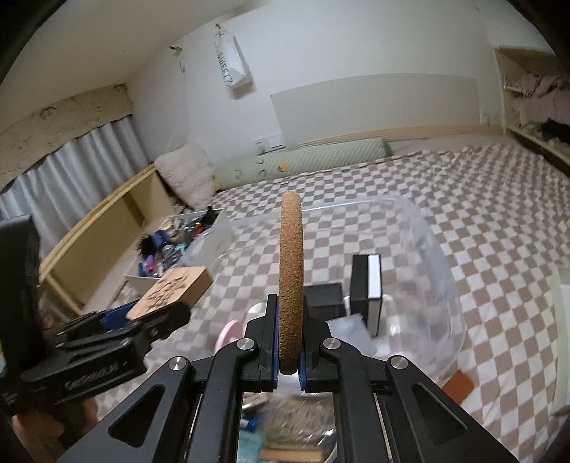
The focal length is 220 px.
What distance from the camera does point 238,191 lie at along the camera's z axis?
1021 millimetres

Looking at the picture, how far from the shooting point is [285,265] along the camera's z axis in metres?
0.075

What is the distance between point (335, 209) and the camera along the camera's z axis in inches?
12.88

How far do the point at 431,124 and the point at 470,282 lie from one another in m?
0.947

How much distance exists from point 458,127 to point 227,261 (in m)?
1.308

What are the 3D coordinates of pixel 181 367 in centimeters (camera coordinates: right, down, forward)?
(-3.6, 4.2, 6.0)

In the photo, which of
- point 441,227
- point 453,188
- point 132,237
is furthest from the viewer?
point 132,237

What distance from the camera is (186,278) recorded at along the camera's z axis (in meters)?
0.167

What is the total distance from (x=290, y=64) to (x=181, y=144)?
29.68 inches

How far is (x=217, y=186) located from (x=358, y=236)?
829 millimetres

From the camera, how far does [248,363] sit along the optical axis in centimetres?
7.1

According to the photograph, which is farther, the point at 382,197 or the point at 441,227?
the point at 441,227

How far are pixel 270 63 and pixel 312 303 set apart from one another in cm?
106.0

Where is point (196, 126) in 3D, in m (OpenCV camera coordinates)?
(-0.509, -0.659, 1.022)

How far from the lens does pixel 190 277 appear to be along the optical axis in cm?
16.5

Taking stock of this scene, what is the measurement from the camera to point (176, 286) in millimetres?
160

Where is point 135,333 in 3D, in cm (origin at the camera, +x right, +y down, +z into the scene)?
(-8.6, 5.0, 9.5)

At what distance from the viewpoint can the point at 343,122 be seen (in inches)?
36.81

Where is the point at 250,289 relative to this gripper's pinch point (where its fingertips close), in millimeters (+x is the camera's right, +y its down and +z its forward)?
(-91, 74, 398)

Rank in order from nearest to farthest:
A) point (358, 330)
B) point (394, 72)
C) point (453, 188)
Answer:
point (358, 330)
point (453, 188)
point (394, 72)

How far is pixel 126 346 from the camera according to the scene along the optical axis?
74 millimetres

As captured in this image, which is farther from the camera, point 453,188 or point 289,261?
point 453,188

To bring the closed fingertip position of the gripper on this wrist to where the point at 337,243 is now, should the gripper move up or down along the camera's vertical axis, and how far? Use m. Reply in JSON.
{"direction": "up", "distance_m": 0.039}

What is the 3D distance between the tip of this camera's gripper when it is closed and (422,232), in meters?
0.189

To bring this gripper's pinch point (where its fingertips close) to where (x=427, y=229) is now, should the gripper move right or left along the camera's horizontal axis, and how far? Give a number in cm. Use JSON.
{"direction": "right", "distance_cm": 16.3}

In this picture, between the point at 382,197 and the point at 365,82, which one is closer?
the point at 382,197

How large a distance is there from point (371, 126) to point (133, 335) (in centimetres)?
116.1
